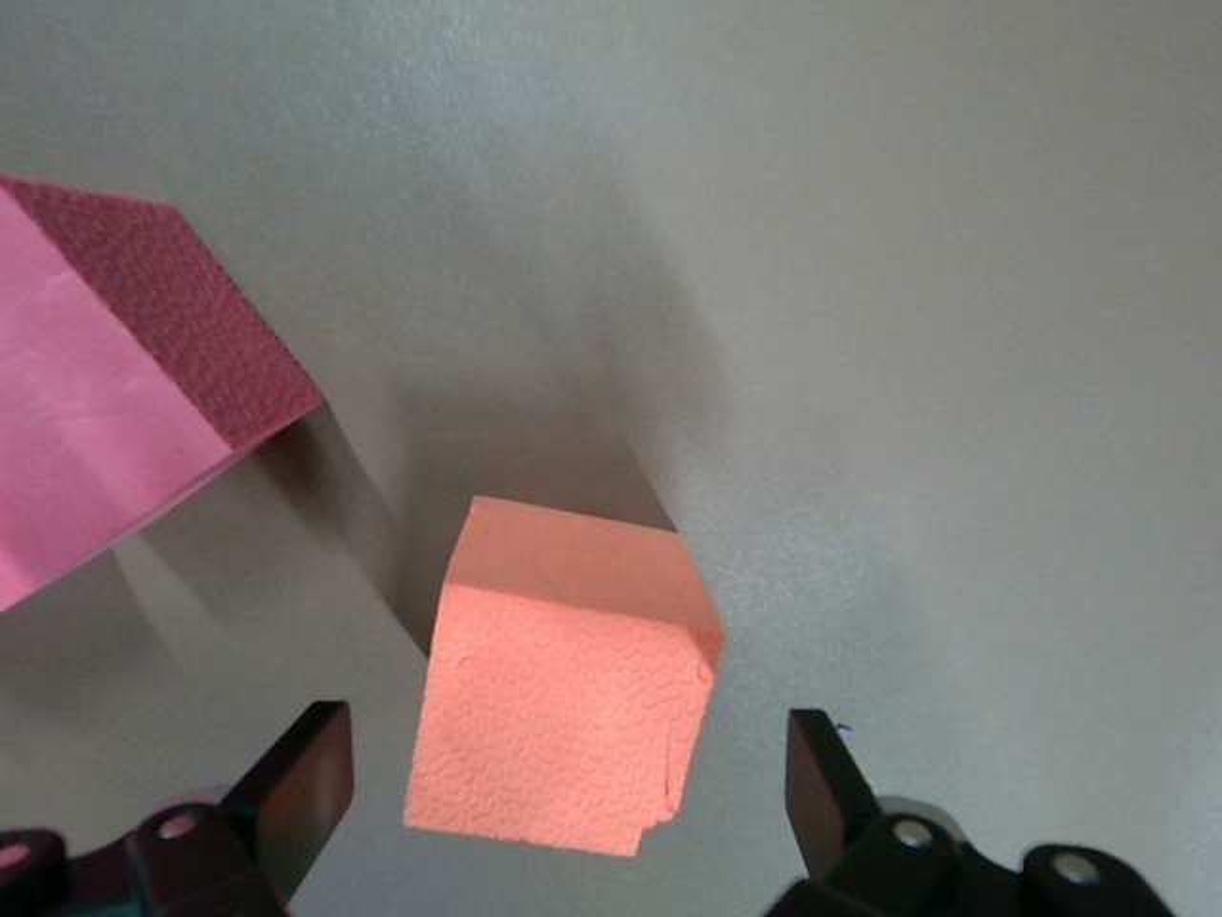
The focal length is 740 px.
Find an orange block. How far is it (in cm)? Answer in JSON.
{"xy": [566, 696], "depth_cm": 15.4}
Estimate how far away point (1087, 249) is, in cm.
19.9
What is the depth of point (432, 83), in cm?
17.9
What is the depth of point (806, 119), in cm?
18.6
